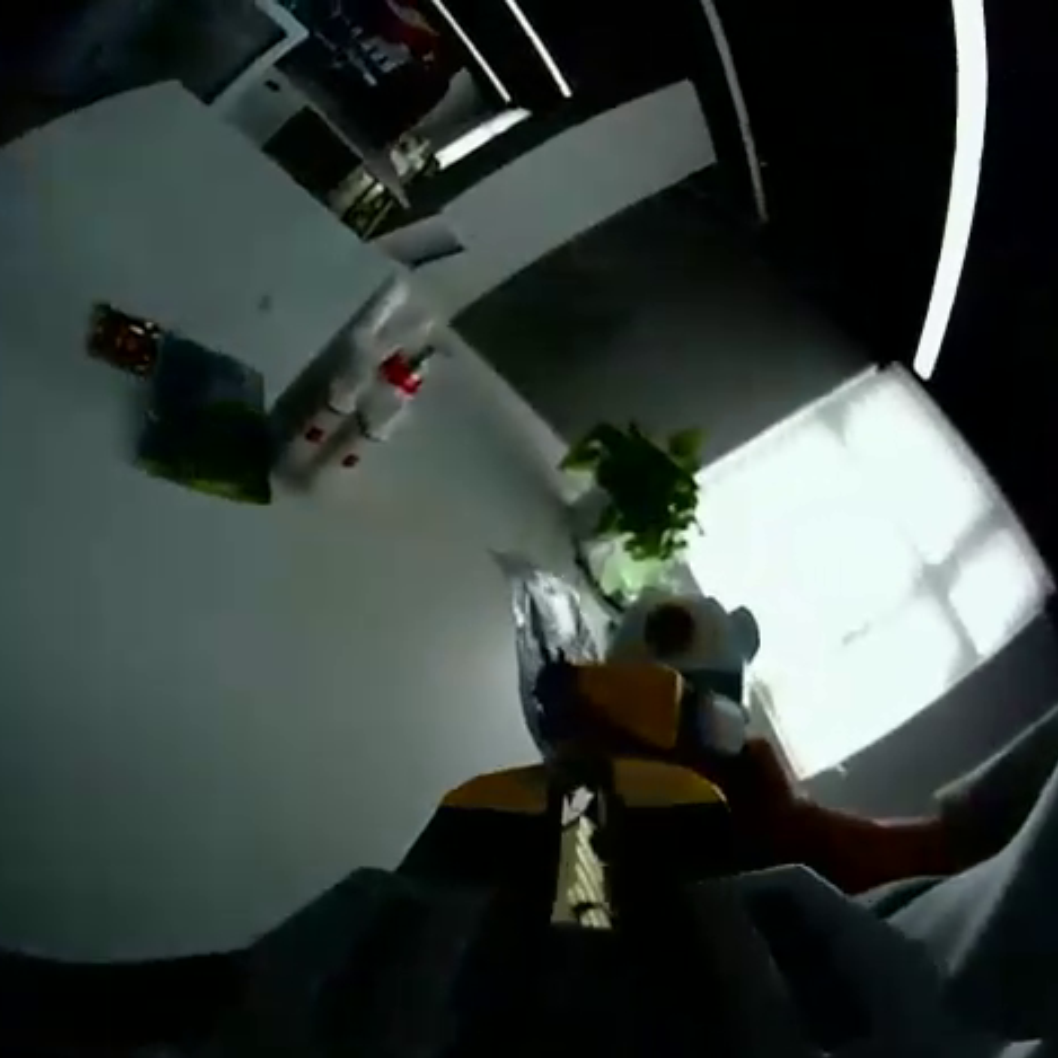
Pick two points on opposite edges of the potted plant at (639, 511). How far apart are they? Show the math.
Actual span: about 29.0 cm
Opposite edges: (583, 509), (696, 513)
Apparent span = sqrt((696 - 583)^2 + (513 - 509)^2) = 113 px
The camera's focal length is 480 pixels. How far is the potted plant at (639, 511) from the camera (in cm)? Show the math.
Depth = focal length * actual span / apparent span = 480 * 29.0 / 113 = 123.2 cm
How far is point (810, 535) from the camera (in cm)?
246.1
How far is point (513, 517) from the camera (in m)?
0.822
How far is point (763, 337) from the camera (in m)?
2.779
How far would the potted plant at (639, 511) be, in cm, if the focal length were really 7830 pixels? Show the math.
Depth = focal length * actual span / apparent span = 7830 * 29.0 / 113 = 2009.5 cm
